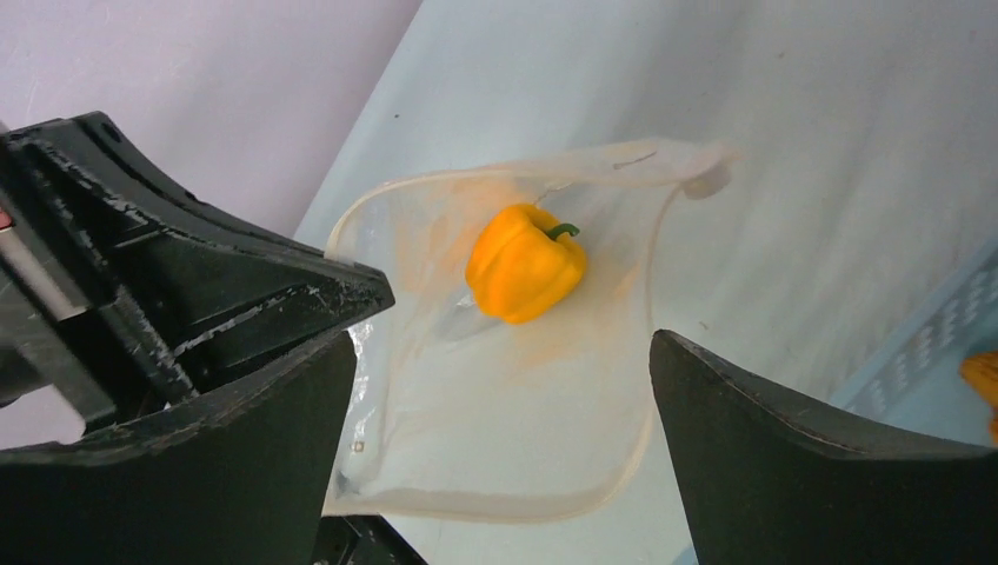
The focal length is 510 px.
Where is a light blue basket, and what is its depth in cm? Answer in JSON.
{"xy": [905, 391], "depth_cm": 25.6}
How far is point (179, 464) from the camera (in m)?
0.070
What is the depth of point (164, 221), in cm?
16.1
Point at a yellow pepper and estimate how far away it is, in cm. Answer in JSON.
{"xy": [525, 271], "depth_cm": 35.0}
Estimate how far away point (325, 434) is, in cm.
12.6
